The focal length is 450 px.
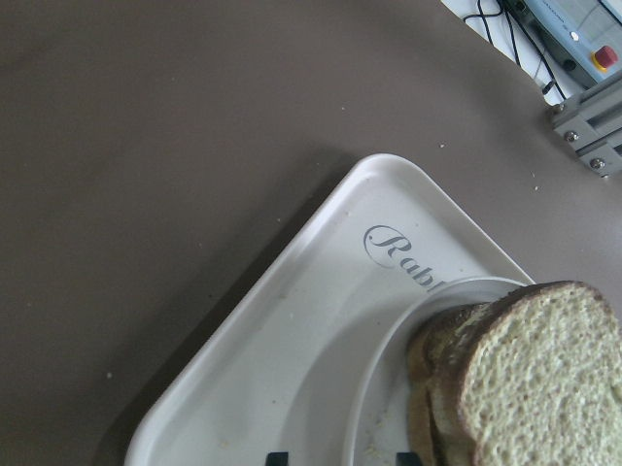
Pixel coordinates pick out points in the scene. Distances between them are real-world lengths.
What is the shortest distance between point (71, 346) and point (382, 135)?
0.200 metres

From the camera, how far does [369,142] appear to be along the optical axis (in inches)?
10.60

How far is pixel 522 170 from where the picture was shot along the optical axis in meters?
0.330

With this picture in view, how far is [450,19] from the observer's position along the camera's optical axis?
0.355 m

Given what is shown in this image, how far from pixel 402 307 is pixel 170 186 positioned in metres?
0.131

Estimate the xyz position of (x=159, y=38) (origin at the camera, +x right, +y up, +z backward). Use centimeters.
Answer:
(-7.6, 9.9, -22.7)

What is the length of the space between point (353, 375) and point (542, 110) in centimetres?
28.5

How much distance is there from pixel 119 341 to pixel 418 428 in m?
0.133

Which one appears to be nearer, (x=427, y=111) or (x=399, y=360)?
(x=399, y=360)

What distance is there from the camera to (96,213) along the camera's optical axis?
0.185 meters

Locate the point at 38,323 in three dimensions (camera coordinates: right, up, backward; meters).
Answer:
(-0.098, -0.032, -0.162)

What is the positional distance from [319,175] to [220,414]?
0.421 ft

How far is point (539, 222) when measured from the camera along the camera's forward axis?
31.8 cm

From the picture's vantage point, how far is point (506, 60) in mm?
372

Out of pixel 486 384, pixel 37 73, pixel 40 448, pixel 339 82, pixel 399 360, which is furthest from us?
pixel 339 82

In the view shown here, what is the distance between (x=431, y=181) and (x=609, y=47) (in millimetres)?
529

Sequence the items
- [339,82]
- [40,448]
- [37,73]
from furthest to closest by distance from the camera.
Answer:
[339,82] → [37,73] → [40,448]

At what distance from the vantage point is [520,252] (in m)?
0.298

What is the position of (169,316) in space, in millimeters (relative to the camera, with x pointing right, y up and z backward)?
(-58, -33, -184)

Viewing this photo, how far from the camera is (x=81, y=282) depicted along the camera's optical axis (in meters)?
0.173

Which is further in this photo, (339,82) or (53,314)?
(339,82)

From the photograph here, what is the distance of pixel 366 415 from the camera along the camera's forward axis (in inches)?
8.15

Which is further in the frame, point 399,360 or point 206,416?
point 399,360
